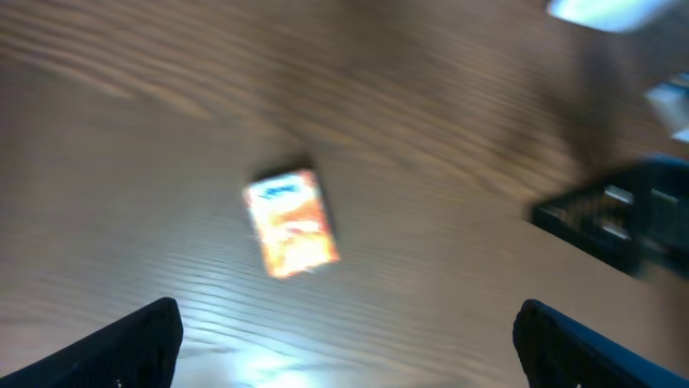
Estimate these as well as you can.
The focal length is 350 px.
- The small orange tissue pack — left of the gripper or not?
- yep
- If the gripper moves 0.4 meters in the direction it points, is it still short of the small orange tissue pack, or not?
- nope
